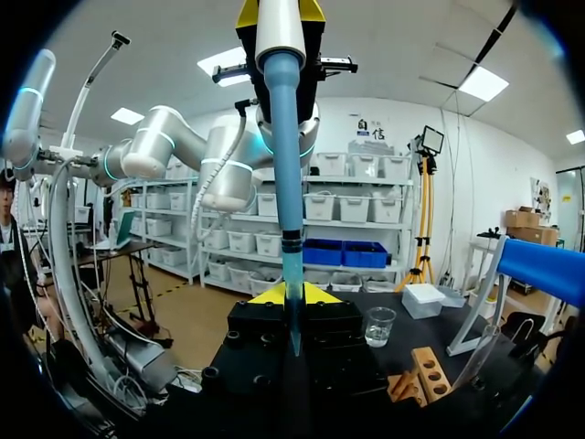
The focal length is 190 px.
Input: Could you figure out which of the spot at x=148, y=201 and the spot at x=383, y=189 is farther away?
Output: Looks like the spot at x=148, y=201.
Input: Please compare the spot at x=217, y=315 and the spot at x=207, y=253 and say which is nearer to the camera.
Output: Closer: the spot at x=217, y=315
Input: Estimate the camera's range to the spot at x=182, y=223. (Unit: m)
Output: It's 2.77 m away.
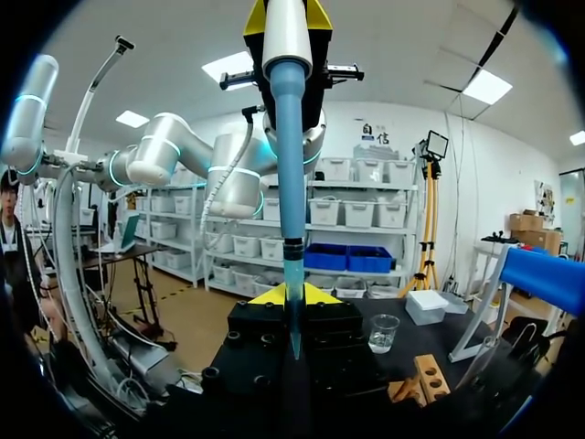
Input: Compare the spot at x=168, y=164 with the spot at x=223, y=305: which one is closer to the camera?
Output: Should be the spot at x=168, y=164.
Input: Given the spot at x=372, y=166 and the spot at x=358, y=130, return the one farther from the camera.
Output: The spot at x=358, y=130 is farther.
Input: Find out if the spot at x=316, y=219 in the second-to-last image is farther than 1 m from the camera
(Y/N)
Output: Y
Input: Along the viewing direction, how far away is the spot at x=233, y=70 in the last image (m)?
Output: Depth: 1.65 m.
